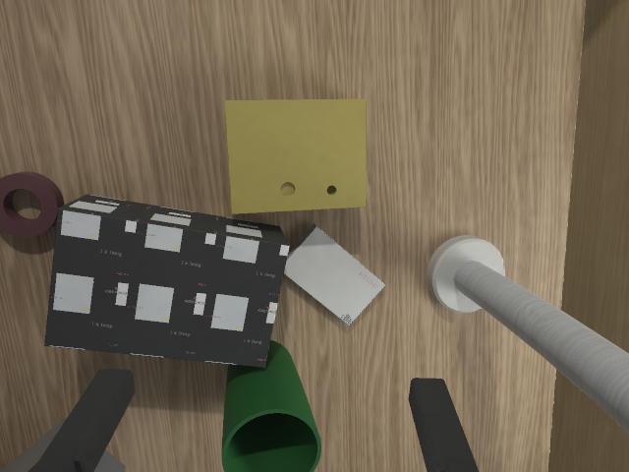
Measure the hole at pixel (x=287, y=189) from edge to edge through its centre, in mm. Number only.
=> 14
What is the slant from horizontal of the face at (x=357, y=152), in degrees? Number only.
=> 0
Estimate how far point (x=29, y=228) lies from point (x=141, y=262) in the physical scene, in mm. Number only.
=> 128
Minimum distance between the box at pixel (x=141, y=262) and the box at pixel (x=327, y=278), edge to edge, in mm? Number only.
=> 5
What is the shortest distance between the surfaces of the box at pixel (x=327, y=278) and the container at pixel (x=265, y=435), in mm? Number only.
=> 67
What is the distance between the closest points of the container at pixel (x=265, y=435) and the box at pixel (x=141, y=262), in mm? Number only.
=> 6
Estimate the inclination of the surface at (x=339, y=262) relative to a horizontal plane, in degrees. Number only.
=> 0
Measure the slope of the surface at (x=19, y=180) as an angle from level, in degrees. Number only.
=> 0
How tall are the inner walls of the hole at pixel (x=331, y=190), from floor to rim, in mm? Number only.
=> 9
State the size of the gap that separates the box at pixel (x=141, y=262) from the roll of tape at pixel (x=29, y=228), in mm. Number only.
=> 19
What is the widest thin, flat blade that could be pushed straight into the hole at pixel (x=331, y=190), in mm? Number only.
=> 9
